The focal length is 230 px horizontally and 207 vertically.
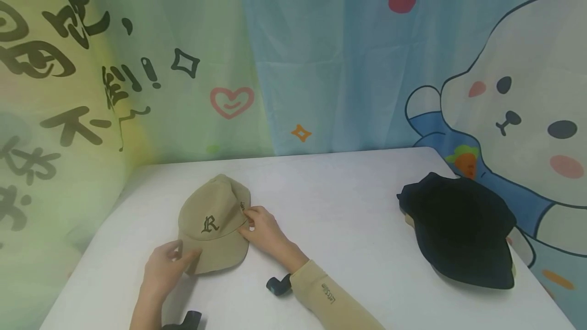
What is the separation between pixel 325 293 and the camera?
0.391 meters

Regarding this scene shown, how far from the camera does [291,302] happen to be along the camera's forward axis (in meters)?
0.444

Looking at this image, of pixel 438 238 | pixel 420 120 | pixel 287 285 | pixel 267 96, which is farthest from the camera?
pixel 420 120

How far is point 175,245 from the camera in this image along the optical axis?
502 mm

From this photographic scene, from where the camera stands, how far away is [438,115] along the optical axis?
63.7 cm

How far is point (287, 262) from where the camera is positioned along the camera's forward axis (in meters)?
0.446

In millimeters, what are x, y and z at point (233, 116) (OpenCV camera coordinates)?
(-152, -156, 657)

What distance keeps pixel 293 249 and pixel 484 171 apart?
1.755ft

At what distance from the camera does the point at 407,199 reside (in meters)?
0.576

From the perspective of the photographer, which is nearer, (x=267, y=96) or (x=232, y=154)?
(x=267, y=96)

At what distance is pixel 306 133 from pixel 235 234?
367 millimetres

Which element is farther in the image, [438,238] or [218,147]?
[218,147]

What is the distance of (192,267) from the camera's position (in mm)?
494

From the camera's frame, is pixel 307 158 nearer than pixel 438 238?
No

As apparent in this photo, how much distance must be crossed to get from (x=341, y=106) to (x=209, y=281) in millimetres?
558

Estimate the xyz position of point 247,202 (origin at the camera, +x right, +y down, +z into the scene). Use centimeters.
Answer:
(-10.3, 11.1, 61.5)

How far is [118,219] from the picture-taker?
608mm

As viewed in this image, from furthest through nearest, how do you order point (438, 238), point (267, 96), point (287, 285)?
point (267, 96) > point (438, 238) > point (287, 285)

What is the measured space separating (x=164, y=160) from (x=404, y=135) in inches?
30.79

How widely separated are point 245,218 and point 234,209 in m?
0.043

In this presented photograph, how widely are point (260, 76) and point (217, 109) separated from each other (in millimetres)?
162

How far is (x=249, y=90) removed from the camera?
60.6cm

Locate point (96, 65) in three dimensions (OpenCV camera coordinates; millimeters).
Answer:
(-401, -237, 481)
